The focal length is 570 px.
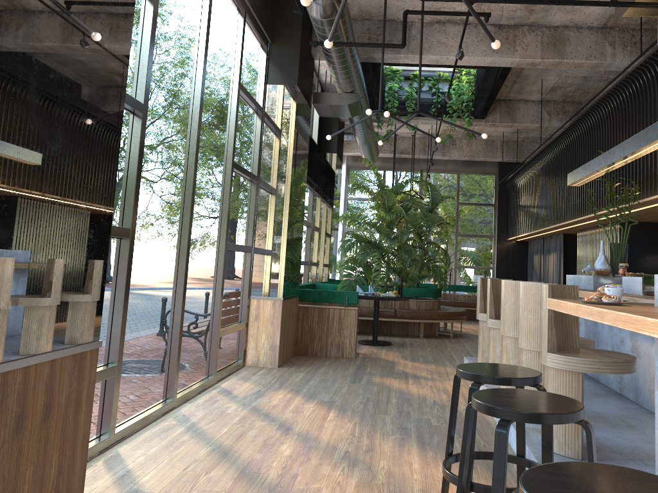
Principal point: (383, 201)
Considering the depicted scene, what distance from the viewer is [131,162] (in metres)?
3.68

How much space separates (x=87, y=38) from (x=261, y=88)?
173 inches

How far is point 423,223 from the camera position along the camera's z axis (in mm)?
11175

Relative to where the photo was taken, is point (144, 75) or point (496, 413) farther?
point (144, 75)

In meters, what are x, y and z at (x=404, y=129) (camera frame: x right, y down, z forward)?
(0.49, -1.69, 13.44)

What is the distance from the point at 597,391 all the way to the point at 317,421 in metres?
2.61

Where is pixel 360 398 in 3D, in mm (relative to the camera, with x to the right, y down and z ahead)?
(-200, 1771, 5112)

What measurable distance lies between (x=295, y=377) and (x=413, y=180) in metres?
6.41

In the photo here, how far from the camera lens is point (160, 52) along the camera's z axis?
160 inches

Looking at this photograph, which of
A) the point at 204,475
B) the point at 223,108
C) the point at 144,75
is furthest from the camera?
the point at 223,108

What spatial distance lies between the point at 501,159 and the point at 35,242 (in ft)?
41.7

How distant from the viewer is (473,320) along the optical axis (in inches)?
553

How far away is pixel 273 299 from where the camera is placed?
648cm

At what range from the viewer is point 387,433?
406 cm

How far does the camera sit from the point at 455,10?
7.21 metres

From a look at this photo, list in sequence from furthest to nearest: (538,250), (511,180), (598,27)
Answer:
1. (511,180)
2. (538,250)
3. (598,27)

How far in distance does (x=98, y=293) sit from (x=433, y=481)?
2.04 m

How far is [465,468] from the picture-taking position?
2.26 m

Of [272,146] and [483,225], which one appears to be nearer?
[272,146]

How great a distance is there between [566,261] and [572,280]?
472 cm

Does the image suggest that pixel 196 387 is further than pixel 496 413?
Yes

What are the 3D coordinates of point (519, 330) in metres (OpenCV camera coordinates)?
(1.01, 0.97, 4.24)

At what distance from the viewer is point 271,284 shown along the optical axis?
6507mm
